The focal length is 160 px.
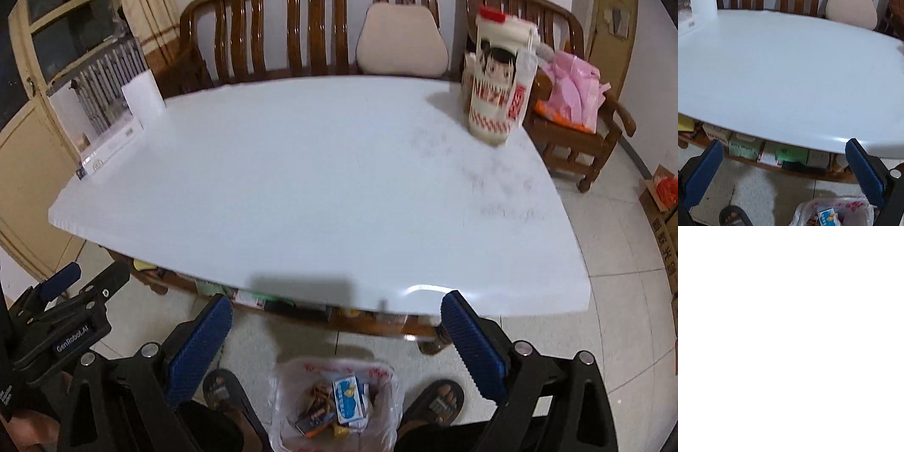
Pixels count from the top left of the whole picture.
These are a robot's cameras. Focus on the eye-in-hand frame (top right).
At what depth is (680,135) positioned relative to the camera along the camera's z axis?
537 millimetres

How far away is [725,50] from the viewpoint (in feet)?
1.068

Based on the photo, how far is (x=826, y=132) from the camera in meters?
0.222

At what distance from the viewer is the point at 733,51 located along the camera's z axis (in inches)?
12.74

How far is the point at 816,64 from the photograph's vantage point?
0.315 meters

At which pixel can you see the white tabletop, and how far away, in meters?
[785,82], 0.275 meters

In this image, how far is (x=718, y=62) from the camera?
297 millimetres

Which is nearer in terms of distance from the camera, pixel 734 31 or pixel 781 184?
pixel 734 31

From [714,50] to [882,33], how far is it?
1.327 metres

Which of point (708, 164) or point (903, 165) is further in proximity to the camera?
point (903, 165)

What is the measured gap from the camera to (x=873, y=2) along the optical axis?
3.417 feet

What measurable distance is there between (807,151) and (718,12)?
0.616 metres

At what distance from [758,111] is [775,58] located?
13.9cm

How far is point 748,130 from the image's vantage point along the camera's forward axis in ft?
0.708

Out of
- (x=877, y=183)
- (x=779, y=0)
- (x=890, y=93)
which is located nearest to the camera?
(x=877, y=183)

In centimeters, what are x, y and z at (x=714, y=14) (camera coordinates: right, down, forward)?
(-27.0, -34.0, 44.2)

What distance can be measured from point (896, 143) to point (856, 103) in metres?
0.097

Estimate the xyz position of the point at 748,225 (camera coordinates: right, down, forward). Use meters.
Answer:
(-0.148, 0.421, 0.478)
